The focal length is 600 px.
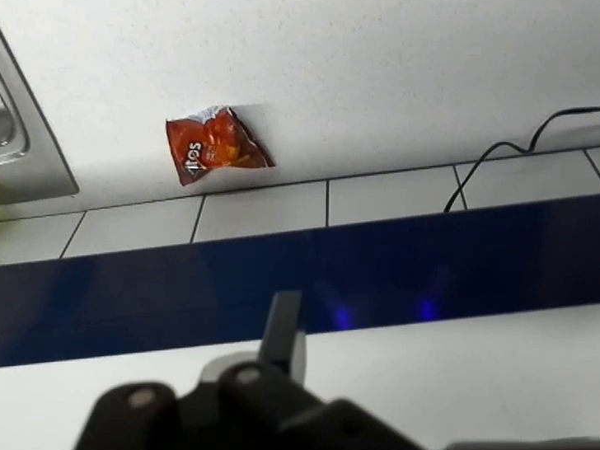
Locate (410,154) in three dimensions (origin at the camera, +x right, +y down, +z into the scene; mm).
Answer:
(169, -107, 915)

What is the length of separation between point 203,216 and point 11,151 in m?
0.306

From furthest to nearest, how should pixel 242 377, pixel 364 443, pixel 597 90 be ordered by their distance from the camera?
pixel 597 90 → pixel 242 377 → pixel 364 443

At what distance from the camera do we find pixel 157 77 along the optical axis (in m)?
0.880

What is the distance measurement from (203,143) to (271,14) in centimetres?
19.7

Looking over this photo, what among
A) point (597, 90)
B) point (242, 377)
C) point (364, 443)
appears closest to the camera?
point (364, 443)

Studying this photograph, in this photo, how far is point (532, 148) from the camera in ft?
2.929

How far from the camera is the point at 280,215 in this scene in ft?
2.892

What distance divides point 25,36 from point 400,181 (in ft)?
1.816

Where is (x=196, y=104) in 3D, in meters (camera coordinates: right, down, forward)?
(-0.147, -0.173, 0.897)

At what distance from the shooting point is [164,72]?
0.876 metres

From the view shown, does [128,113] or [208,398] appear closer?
[208,398]

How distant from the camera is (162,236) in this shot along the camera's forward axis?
90.2 cm

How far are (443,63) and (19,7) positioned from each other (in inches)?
22.33

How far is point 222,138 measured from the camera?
0.860m

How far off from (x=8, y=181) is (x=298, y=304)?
95.2cm

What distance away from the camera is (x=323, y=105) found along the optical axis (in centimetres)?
88.3

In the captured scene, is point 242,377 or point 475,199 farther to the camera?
point 475,199

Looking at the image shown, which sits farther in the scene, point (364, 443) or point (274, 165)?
point (274, 165)

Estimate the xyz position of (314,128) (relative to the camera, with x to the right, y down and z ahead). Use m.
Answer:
(0.022, -0.143, 0.904)

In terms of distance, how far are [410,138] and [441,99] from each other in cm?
7.3

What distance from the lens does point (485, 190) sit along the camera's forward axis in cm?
85.0

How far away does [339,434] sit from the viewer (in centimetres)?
9.0
